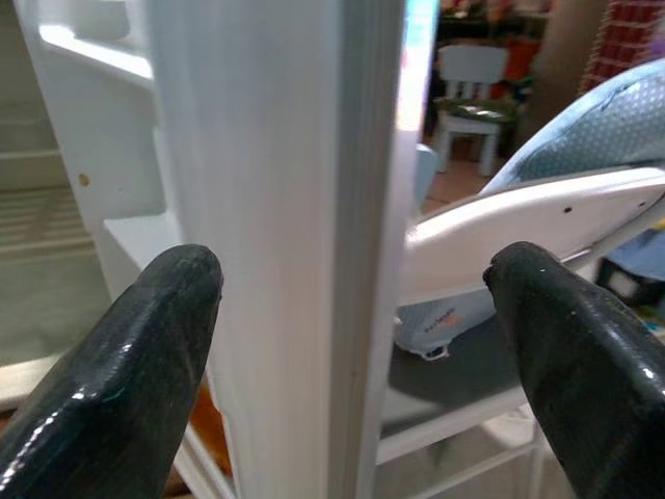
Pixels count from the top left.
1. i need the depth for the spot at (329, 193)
Estimated at 23.1 cm.
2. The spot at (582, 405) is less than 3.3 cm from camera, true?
no
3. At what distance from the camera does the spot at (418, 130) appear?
Depth: 22.1 cm.
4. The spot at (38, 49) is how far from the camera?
The depth is 43.0 cm.
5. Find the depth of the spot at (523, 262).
8.9 cm from the camera.
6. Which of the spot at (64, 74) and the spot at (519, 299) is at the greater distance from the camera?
I'd go with the spot at (64, 74).
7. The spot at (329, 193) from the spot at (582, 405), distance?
Straight line: 17.8 cm.
